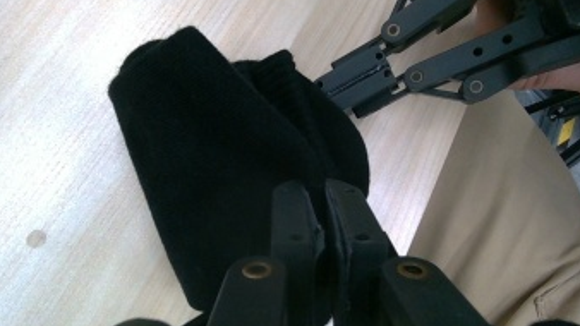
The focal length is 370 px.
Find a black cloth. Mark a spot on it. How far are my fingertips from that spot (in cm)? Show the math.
Where the fingertips would meet: pixel (311, 208), depth ≈ 11.2 cm
Black cloth: pixel (234, 127), depth ≈ 12.0 cm
Forward = object depth - fingertip depth = 12.0 - 11.2 = 0.8 cm
Right of the fingertips ≈ -2.4 cm
Down from the fingertips ≈ -2.5 cm
Distance = √(forward² + right² + down²) = √(0.8² + (-2.4)² + (-2.5)²) = 3.6 cm
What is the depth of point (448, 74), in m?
0.142
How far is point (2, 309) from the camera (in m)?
0.130
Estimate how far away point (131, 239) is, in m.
0.147
